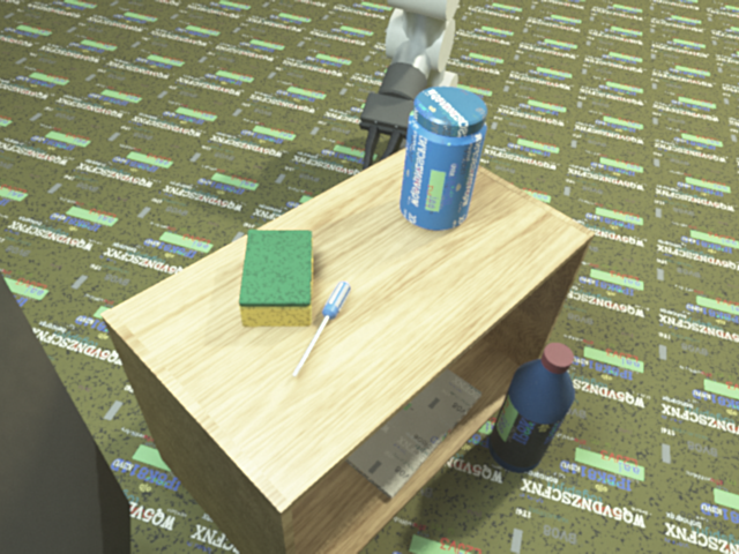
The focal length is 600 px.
### Tell me the distance between the screwdriver at (328, 314) and the sponge at (277, 278). Reply in plain English.
roughly 5.3 centimetres

### Depth estimate for the jar at (442, 157), please. Reply in plain English.
54.9 centimetres from the camera.

### From the camera's point of view, which is nearer: the screwdriver at (328, 314) or the bottle at (532, 410)? Reply in plain English.
The screwdriver is nearer the lens.

